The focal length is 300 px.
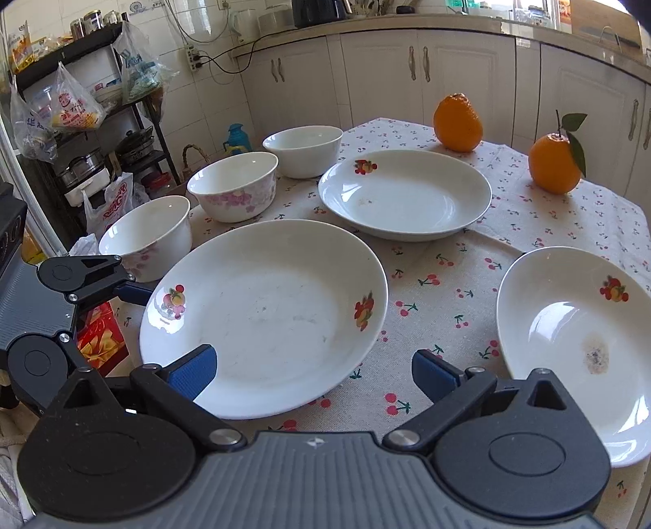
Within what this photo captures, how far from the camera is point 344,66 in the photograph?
1.093 m

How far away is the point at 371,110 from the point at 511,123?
2.012 feet

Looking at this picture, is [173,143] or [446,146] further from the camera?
[173,143]

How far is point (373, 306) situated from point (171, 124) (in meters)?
1.774

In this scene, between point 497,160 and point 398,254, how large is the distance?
276 millimetres

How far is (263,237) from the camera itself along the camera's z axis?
264 millimetres

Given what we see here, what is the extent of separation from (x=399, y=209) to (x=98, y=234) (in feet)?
4.080

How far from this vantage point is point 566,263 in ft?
0.604

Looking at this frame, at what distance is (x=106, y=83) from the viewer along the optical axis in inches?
41.00

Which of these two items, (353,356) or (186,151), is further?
(186,151)

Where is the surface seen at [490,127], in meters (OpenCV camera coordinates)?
(0.617, -0.535, 0.837)

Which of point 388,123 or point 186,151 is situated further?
point 186,151

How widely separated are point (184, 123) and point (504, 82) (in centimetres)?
162.7

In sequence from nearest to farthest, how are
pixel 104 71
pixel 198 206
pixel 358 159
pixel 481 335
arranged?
pixel 481 335 < pixel 358 159 < pixel 198 206 < pixel 104 71

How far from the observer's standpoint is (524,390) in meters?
0.069

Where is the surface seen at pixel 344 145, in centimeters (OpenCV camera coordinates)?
(4.8, -22.1, 46.7)

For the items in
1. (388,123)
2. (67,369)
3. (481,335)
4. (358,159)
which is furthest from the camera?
(388,123)

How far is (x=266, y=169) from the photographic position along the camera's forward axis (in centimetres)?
34.5

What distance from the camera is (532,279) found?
191 millimetres

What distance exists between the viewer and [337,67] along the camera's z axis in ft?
3.679

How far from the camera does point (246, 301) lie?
0.776ft

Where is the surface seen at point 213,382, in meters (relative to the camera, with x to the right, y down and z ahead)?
(-0.068, 0.069, 0.187)

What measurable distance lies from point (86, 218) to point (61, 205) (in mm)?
192
